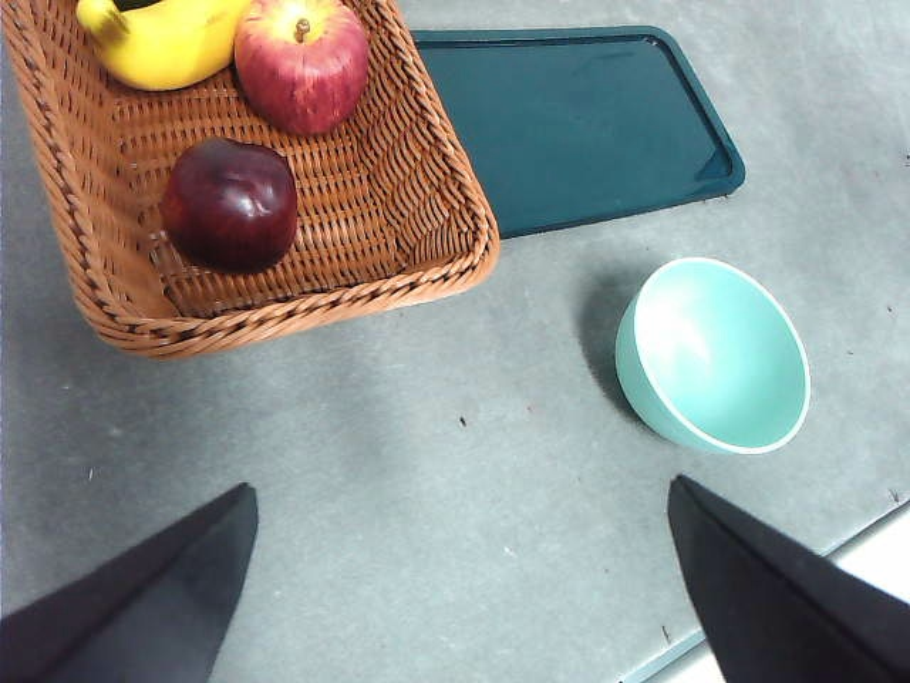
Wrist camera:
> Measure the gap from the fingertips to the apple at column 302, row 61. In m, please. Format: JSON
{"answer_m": 0.277}
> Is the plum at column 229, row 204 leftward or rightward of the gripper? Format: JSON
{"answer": "left"}
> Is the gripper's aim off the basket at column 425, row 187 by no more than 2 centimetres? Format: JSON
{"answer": false}
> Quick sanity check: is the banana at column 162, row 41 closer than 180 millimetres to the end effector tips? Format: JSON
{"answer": false}
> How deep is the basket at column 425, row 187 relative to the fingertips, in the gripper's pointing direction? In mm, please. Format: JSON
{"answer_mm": 264}
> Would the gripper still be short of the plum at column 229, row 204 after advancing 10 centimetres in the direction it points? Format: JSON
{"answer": true}
